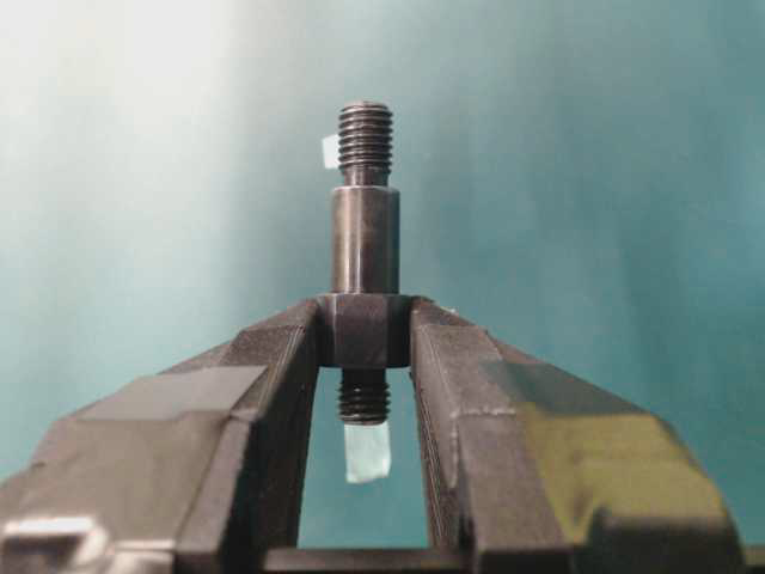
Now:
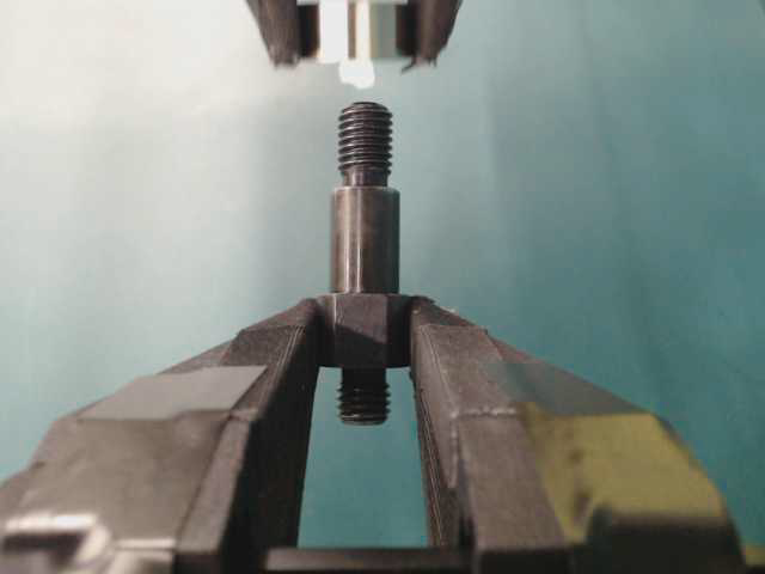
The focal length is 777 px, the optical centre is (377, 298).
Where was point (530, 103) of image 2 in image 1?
out of view
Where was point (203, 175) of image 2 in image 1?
[179, 26]
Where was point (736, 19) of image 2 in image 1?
out of view
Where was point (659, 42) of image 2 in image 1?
out of view
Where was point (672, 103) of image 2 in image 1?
out of view
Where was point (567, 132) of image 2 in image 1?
out of view
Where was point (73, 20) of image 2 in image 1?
out of view
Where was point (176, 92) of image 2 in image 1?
out of view
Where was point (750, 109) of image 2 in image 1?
out of view
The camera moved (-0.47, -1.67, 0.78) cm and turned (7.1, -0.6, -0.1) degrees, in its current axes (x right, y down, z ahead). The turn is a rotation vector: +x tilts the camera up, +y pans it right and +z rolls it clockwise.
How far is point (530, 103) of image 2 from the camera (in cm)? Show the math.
Match in image 1: out of view, so can't triangulate
Depth by eye ≈ 26.8 cm
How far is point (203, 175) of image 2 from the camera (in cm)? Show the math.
Match in image 1: (179, 26)
Lens distortion: small
Corrected for the turn = (179, 26) rotated by (-7.1, 0.6, 0.1) degrees = (195, 130)
Disparity in y = 130 - 175 = -45 px
Pixels from centre = 130 - 298 = -168 px
Depth = (focal length * move down - pixels from centre * move ahead) / disparity = (777 * (-1.67) - (-168) * 0.78) / (-45) = (-1297.59 - (-131.04)) / (-45) = -1166.55 / (-45) = 25.9 cm
